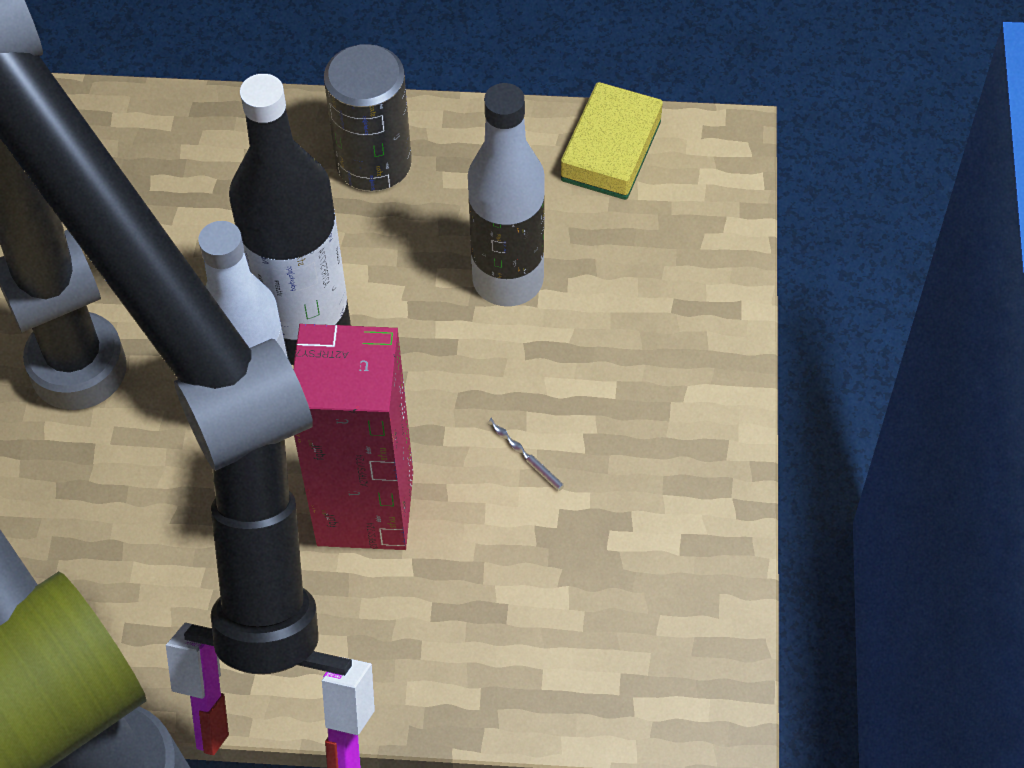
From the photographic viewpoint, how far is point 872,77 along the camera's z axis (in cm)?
279.1

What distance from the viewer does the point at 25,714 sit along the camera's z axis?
752mm

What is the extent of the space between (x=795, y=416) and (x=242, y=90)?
1285 mm

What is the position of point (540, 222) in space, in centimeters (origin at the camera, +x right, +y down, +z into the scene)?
(2.3, -12.8, 155.7)

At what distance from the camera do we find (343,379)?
4.418ft

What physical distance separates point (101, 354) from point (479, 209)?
325 millimetres

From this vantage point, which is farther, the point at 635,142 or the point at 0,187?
the point at 635,142

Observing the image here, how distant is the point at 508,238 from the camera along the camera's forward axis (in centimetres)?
154.7

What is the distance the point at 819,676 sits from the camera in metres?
2.313

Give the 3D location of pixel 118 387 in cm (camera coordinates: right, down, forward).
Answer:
(-31.9, 0.3, 158.7)

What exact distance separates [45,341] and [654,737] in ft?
1.829

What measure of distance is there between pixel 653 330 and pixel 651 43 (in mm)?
1295

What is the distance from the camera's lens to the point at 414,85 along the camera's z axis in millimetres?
2791

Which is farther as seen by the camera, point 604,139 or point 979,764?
point 604,139

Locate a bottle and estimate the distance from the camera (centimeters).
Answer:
[506, 204], 151.0 centimeters

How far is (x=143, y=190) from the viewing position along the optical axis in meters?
1.696

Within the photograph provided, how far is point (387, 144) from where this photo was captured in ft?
5.382

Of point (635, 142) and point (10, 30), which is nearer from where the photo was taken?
point (10, 30)
